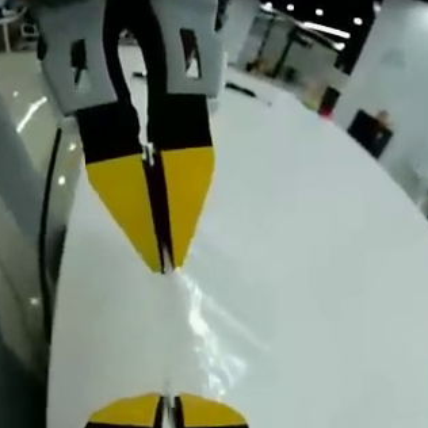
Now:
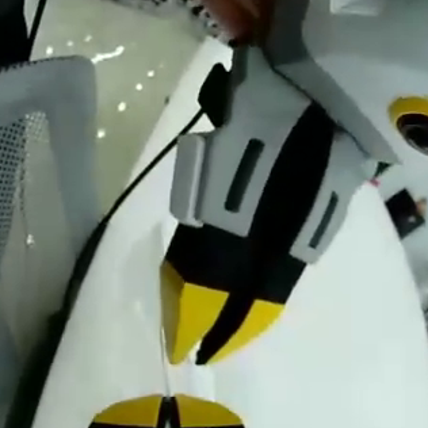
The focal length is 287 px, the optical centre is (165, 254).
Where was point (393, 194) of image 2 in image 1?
[352, 120]
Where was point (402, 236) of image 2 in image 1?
[378, 156]
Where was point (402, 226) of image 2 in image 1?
[375, 148]
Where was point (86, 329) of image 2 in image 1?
[69, 321]
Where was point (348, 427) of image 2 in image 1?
[389, 337]
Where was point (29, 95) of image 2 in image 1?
out of view
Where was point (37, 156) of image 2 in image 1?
out of view
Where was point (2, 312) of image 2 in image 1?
out of view
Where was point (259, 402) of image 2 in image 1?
[278, 340]
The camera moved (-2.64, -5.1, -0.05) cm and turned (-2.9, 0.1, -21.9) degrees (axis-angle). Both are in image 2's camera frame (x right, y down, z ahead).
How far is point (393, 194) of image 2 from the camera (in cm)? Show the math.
In image 1: (352, 120)
Lens distortion: too large to triangulate
Estimated depth ~ 194.7 cm
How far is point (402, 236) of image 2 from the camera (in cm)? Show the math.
In image 1: (378, 156)
Lens distortion: too large to triangulate
Estimated depth ~ 182.7 cm
